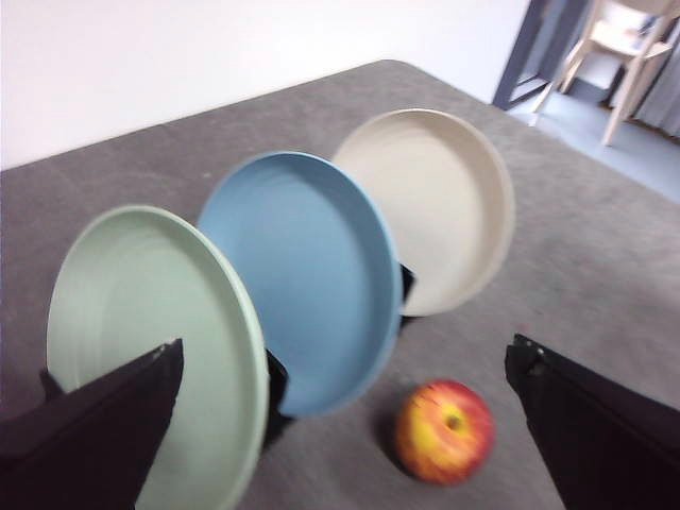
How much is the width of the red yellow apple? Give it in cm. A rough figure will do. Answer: Close to 8 cm.
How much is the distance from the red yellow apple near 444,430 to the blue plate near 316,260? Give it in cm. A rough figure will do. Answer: About 16 cm apart.
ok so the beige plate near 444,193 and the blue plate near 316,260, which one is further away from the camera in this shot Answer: The beige plate is more distant.
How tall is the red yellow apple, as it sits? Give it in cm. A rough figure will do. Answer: It stands 7 cm high.
